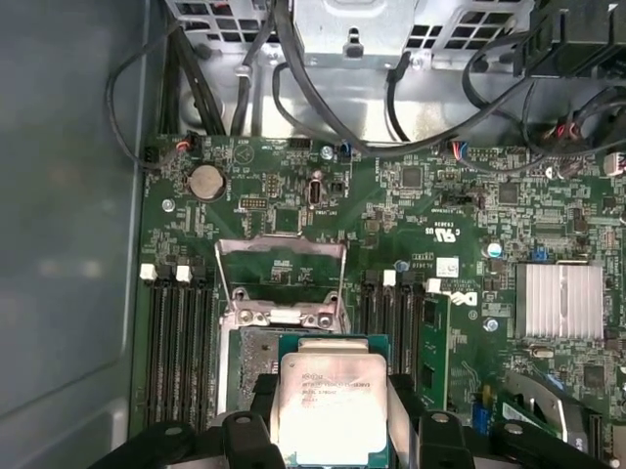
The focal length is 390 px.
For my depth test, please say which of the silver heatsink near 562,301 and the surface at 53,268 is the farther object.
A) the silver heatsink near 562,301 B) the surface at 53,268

A

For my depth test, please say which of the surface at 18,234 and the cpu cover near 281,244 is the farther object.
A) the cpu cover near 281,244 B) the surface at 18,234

A

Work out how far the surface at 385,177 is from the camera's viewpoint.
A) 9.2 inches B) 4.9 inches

A

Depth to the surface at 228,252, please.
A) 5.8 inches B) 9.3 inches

B

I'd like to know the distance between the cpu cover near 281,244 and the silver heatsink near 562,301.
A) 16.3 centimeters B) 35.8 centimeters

A

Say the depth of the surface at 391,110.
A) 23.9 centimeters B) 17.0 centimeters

A

